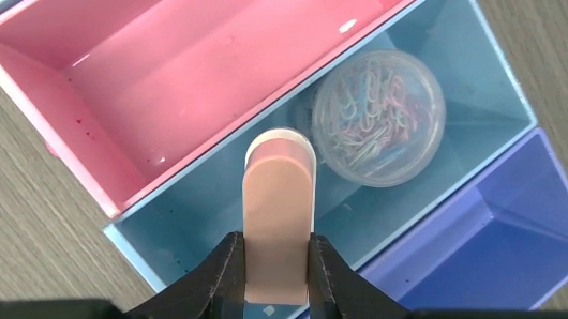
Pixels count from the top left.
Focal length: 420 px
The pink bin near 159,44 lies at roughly 0.207 m from the camera.
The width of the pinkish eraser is 0.022 m.
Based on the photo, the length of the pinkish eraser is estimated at 0.060 m.
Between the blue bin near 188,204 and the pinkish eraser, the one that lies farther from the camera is the blue bin.
